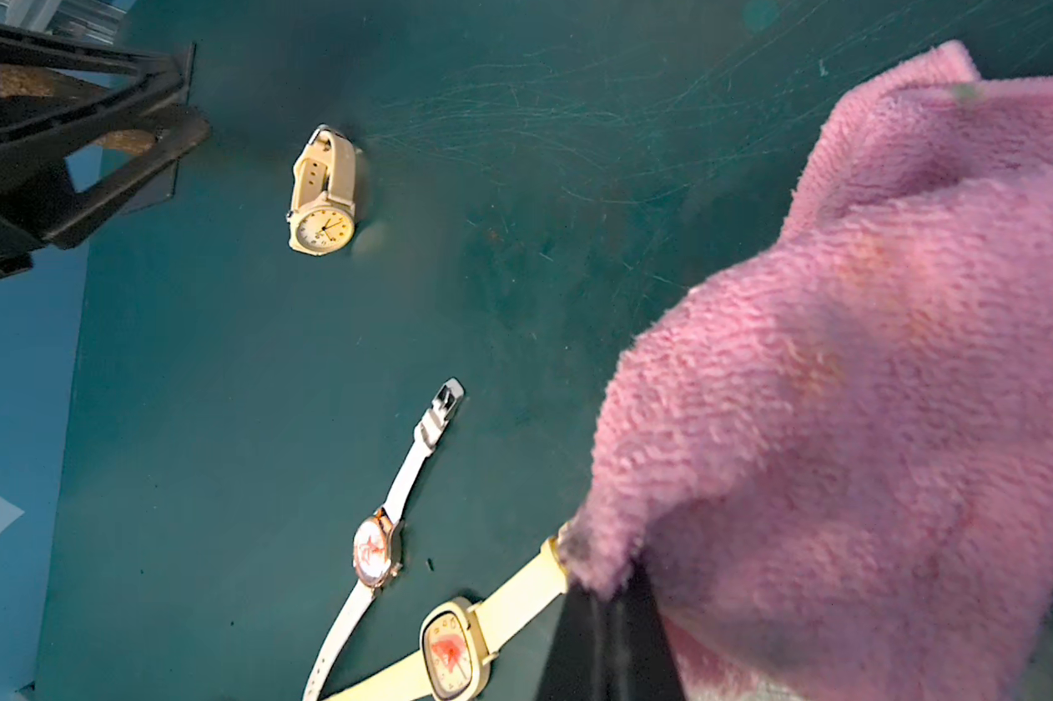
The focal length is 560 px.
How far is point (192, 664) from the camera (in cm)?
37.1
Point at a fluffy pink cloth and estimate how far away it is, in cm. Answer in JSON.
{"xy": [966, 325], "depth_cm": 9.2}
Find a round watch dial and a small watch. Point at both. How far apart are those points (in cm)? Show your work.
Round watch dial: pixel (449, 662), depth ≈ 23.0 cm
Small watch: pixel (321, 217), depth ≈ 31.7 cm
Offset in the image plane ≈ 20.2 cm
Depth offset = 31.7 - 23.0 = 8.7 cm
Straight-line distance = sqrt(offset in the image plane^2 + depth offset^2) = sqrt(20.2^2 + 8.7^2) = 22.0 cm
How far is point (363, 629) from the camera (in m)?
0.275
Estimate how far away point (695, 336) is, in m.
0.092
